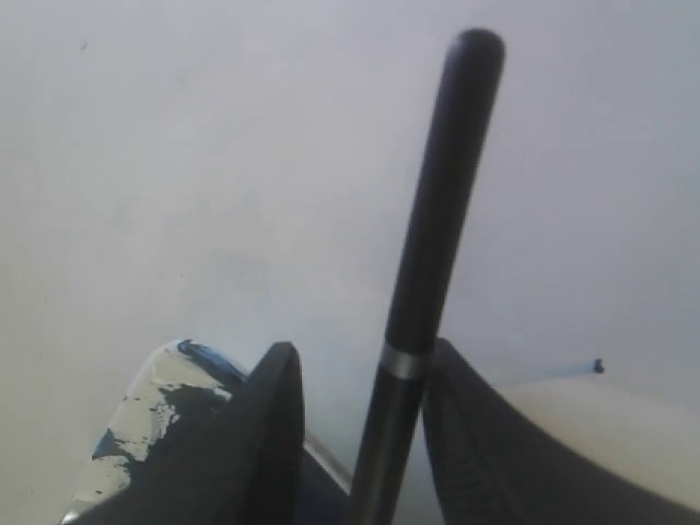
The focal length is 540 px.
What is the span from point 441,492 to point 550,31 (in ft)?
0.30

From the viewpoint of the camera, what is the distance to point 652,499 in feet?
0.21

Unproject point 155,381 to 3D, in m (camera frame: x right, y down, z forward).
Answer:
(-0.066, 0.049, 0.186)

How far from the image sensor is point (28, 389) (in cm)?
32.7

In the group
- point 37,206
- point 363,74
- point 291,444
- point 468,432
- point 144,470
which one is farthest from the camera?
point 37,206

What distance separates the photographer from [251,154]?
16.5 cm

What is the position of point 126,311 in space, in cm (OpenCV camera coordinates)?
(-9.6, 3.1, 23.4)

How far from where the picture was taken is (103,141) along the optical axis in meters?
0.22

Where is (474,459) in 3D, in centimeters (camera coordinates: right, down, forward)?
(1.8, 3.2, 7.8)

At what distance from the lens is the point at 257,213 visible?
0.553 feet

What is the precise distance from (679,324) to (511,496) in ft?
0.19

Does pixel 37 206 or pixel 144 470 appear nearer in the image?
pixel 144 470

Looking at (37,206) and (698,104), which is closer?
(698,104)

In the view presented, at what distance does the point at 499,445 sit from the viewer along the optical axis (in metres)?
0.08

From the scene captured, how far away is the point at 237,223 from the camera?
0.17 m

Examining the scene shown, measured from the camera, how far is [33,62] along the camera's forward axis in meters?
0.24

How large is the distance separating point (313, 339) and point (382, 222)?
4.7cm

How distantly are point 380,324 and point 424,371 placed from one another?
4.0 centimetres

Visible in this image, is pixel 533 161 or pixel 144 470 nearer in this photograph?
pixel 533 161

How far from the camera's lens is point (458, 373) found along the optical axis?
10.2 cm

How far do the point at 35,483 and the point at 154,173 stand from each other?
0.28 m

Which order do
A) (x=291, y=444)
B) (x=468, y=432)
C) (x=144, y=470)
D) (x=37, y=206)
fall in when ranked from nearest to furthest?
1. (x=468, y=432)
2. (x=291, y=444)
3. (x=144, y=470)
4. (x=37, y=206)

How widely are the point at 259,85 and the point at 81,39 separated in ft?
0.34
